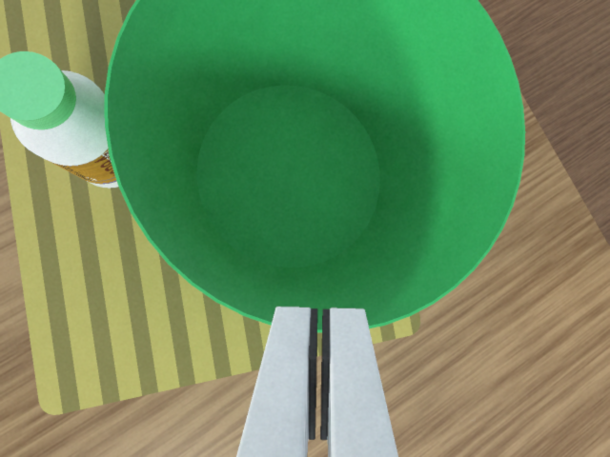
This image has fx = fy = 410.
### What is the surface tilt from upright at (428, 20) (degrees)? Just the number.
7

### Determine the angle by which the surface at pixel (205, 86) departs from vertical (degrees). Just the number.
13

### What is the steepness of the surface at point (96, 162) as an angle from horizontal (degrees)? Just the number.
90

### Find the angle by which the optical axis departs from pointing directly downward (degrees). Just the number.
11

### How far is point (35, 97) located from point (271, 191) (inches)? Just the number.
6

